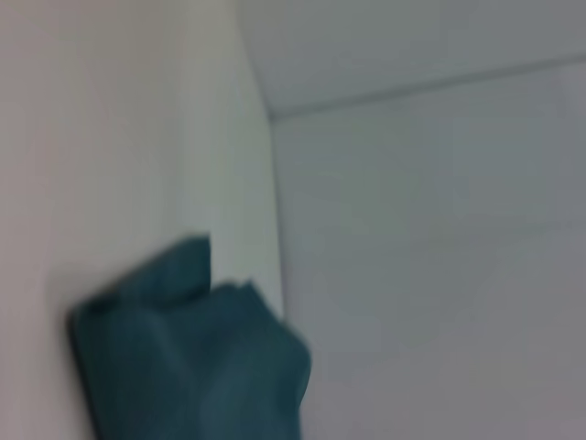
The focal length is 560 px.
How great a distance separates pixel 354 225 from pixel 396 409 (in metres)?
0.332

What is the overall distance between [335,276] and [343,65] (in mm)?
418

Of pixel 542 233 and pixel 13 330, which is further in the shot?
pixel 542 233

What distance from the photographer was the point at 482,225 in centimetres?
96.5

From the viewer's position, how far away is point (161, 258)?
1.299ft

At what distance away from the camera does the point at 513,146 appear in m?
1.037

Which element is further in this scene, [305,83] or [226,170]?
[305,83]

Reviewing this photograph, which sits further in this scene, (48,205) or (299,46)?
(299,46)

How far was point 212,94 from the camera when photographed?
69.2 cm

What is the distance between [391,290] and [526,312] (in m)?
0.208

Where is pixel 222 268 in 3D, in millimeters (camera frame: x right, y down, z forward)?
(-68, 47, 586)

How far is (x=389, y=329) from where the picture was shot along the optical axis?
900 millimetres

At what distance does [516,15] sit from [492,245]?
0.428 m

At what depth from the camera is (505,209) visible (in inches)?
38.27

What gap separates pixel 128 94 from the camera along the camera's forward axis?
0.408 meters

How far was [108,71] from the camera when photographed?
378mm

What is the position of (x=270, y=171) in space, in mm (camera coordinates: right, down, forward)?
(-31, -101, 1078)
